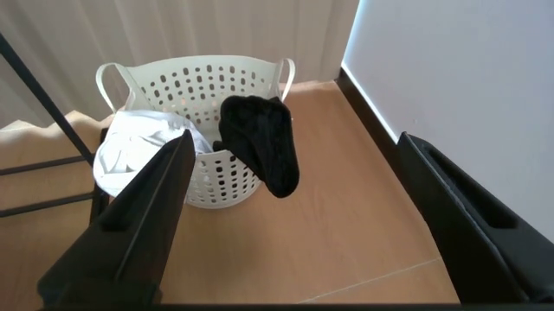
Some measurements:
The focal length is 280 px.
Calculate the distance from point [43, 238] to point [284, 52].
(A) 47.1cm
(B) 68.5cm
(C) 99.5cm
C
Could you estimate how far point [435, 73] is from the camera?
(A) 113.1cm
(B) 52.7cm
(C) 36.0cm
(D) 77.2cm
D
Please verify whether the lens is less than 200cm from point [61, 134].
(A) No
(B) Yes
B
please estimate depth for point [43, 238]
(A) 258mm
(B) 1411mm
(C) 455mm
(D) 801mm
D
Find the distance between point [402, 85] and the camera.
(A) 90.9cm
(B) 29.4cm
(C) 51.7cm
A
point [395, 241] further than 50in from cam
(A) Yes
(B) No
B
